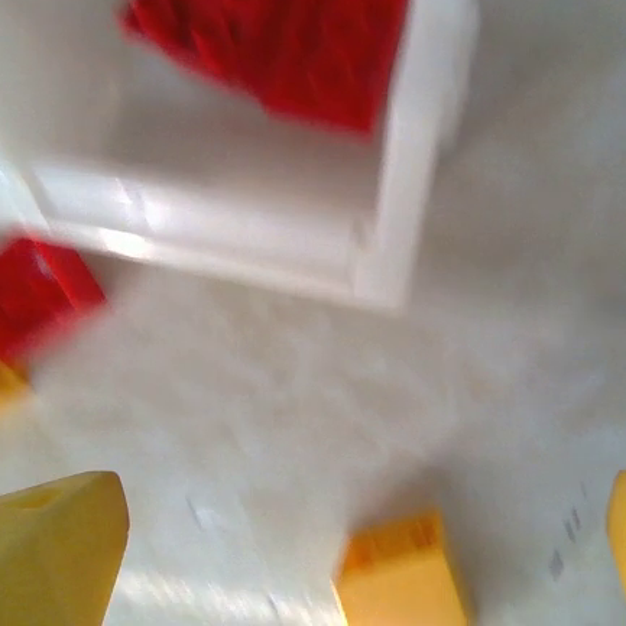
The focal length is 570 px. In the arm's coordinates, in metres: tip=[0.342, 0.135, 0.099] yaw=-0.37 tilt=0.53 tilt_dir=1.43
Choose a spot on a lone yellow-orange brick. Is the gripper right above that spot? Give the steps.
Lone yellow-orange brick: pixel (401, 574)
Where the gripper would land: (402, 412)
Gap right in the picture ≈ 0.001 m
Gap up in the picture ≈ -0.038 m
Picture right, in the arm's axes = (cos(yaw), sin(yaw)) = (cos(-0.37), sin(-0.37)) = (0.932, -0.362)
Picture up, in the arm's axes = (-sin(yaw), cos(yaw)) = (0.362, 0.932)
Move = gap right × picture right + gap up × picture up = 0.001 × (0.932, -0.362) + (-0.038) × (0.362, 0.932) = (-0.013, -0.036) m
Target = tip + move = (0.342, 0.135) + (-0.013, -0.036) = (0.329, 0.099) m
Distance to move = √((-0.013)² + (-0.036)²) = 0.038 m
Lined up (within 0.02 m)? 0.038 ≥ 0.02, so no
